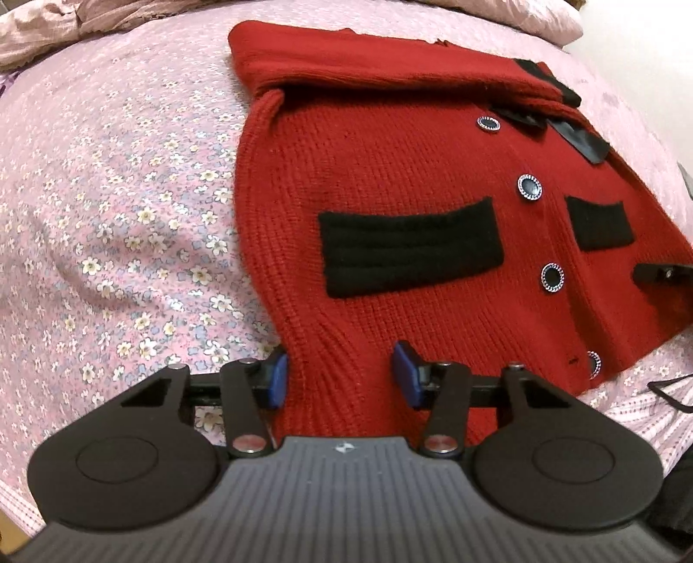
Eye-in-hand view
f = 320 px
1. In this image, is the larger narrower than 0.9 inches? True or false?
false
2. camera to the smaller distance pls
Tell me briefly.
I'd estimate 8.7 inches.
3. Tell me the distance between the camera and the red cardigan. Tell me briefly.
Depth: 7.7 inches.
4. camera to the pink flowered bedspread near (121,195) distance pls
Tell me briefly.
Around 6.3 inches.
